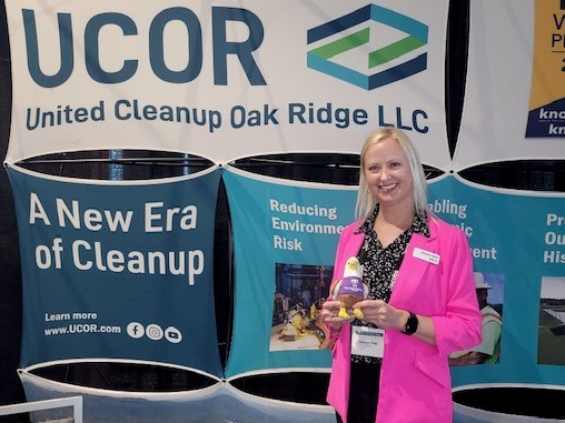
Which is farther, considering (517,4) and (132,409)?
(132,409)

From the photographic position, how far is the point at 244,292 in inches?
105

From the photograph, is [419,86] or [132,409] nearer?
[419,86]

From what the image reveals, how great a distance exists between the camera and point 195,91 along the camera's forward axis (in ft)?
8.60

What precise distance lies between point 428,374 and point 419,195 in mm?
548

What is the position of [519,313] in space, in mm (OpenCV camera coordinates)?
(1052, 453, 2492)

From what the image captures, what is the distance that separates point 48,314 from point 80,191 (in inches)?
25.2

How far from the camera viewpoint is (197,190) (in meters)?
2.67

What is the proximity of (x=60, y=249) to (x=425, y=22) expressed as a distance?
201 cm

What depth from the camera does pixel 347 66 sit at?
8.21 ft

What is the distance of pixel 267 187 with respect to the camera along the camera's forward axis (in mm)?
2606

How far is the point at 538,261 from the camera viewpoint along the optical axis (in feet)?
8.07

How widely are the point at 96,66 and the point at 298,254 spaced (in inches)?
50.9

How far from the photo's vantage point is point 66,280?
9.28ft

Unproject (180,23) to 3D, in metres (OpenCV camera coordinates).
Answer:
(-0.46, -0.86, 2.60)

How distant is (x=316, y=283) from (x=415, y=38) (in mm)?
1186

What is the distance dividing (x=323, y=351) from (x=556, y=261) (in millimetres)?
1117

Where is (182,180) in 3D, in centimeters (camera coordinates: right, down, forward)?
(-46, -15, 267)

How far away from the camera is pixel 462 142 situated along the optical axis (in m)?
2.46

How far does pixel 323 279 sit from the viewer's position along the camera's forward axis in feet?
8.59
